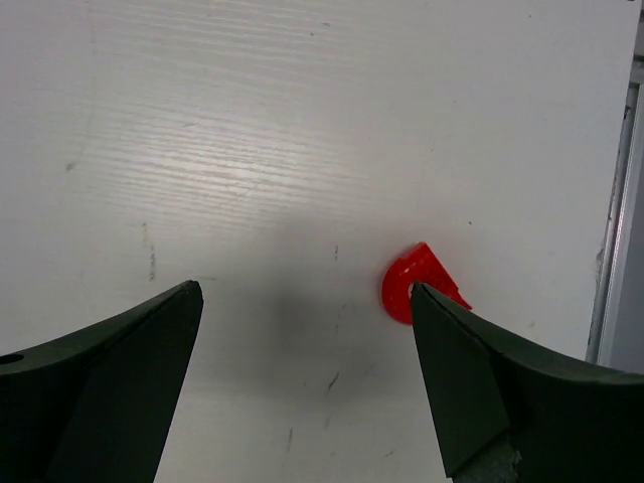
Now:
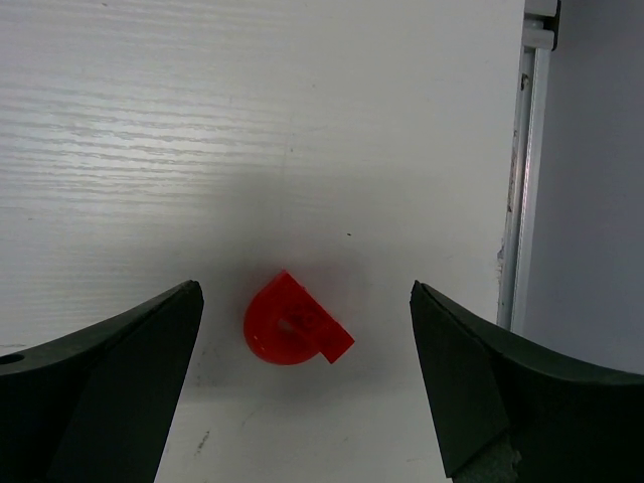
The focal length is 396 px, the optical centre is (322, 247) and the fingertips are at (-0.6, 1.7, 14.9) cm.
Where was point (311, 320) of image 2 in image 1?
[439, 285]
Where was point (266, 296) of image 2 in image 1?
[406, 261]
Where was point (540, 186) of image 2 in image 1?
[636, 202]
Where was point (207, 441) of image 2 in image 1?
[336, 382]
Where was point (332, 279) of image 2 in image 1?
[457, 255]
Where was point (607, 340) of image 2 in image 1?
out of view
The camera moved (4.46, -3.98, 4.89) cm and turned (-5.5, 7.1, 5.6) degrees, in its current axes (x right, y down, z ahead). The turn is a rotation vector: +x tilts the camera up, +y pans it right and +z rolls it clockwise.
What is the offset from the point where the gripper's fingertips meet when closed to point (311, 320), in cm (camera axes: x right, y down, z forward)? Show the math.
In image 1: (439, 285)
Lens distortion: small
Corrected for the turn = (439, 285) rotated by (5.5, -7.1, -5.6) degrees = (388, 237)
Disparity in y = 237 - 320 = -83 px
Pixels from centre = 237 - 247 = -10 px
Depth = (focal length * move down - pixels from centre * move ahead) / disparity = (396 * (-3.98) - (-10) * 4.89) / (-83) = (-1576.08 - (-48.9)) / (-83) = -1527.18 / (-83) = 18.4 cm
Right of the camera = (x - centre x) * depth / focal length = (311 - 322) * 18.4 / 396 = -0.5 cm
Down from the camera = (y - centre y) * depth / focal length = (320 - 247) * 18.4 / 396 = 3.4 cm
Offset = (right, down, depth) - fingertips = (-0.5, 3.4, 18.4) - (-0.6, 1.7, 14.9) = (0.1, 1.7, 3.5) cm
If I closed now, would that point be between the fingertips? no
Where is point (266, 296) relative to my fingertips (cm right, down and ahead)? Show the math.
In image 1: (406, 261)
Lens distortion: small
Corrected for the turn = (406, 261) rotated by (5.5, -7.1, -5.6) degrees = (355, 217)
Disparity in x = 355 - 266 = 89 px
Pixels from centre = 355 - 322 = 33 px
Depth = (focal length * move right - pixels from centre * move ahead) / disparity = (396 * 4.46 - 33 * 4.89) / 89 = (1766.16 - 161.37) / 89 = 1604.79 / 89 = 18.0 cm
Right of the camera = (x - centre x) * depth / focal length = (266 - 322) * 18.0 / 396 = -2.5 cm
Down from the camera = (y - centre y) * depth / focal length = (296 - 247) * 18.0 / 396 = 2.2 cm
Offset = (right, down, depth) - fingertips = (-2.5, 2.2, 18.0) - (-0.6, 1.7, 14.9) = (-1.9, 0.5, 3.1) cm
If I closed now, would that point be between the fingertips? no
